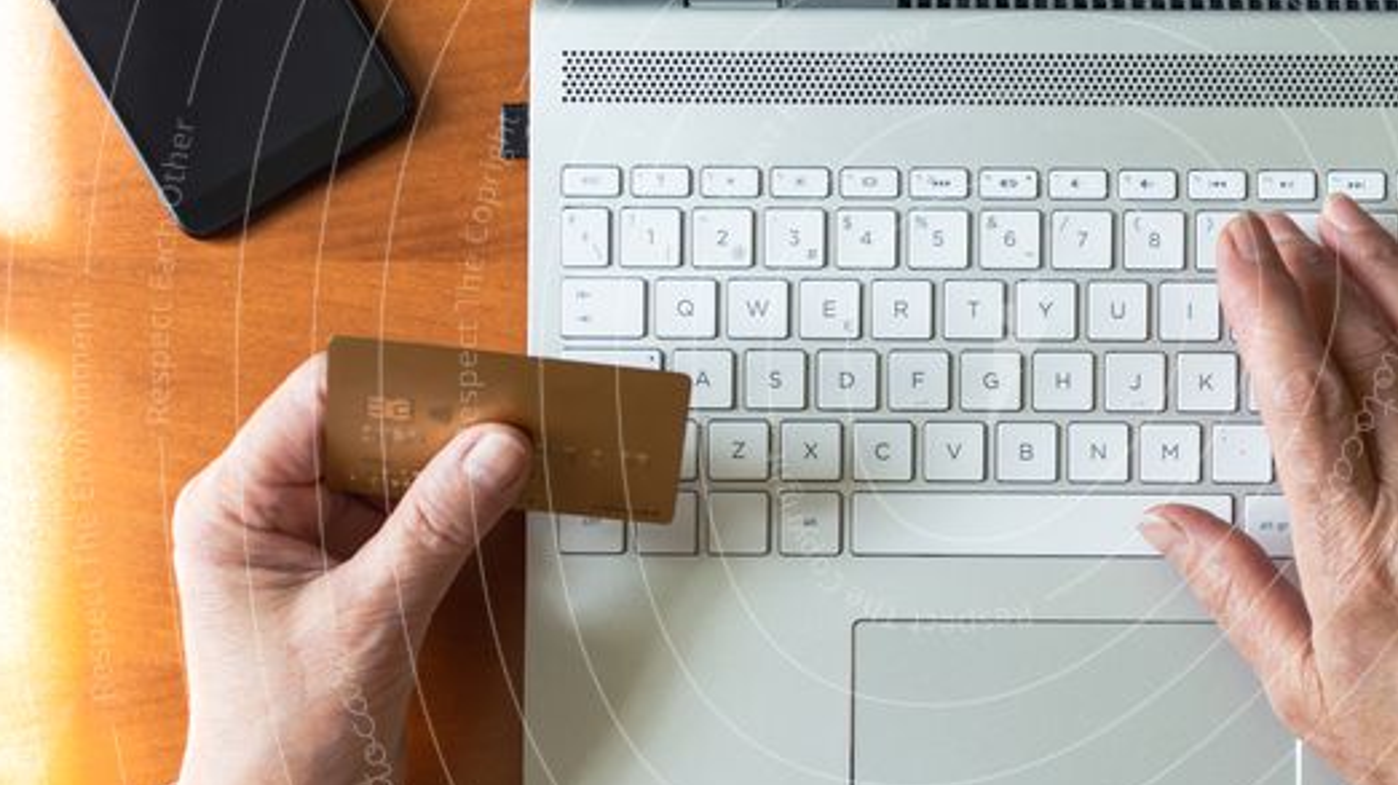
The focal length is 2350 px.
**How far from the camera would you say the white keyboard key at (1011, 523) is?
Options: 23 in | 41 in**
23 in

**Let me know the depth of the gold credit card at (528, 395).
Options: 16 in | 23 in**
23 in

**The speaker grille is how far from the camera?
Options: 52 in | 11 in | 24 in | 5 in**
24 in

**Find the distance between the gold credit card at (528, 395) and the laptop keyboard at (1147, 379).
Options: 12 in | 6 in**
6 in

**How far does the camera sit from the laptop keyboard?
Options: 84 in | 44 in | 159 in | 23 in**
23 in

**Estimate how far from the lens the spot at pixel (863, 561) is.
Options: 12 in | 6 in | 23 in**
23 in

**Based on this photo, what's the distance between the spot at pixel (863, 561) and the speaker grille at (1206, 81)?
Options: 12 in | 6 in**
6 in

